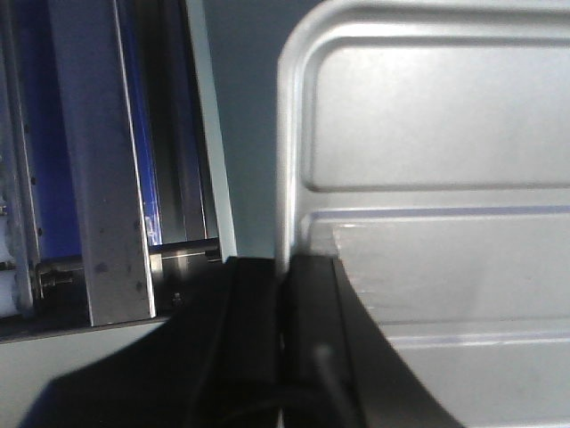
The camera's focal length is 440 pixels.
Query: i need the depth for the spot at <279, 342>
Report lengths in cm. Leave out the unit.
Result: 8.4
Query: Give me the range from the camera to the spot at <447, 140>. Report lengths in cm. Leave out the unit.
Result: 12.1
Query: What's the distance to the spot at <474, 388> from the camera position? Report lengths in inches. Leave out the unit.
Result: 5.9
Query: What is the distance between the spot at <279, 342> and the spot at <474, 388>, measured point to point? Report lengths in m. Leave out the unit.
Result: 0.102
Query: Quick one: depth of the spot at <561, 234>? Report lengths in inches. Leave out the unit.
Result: 5.3
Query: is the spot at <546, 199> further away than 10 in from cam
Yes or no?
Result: No.
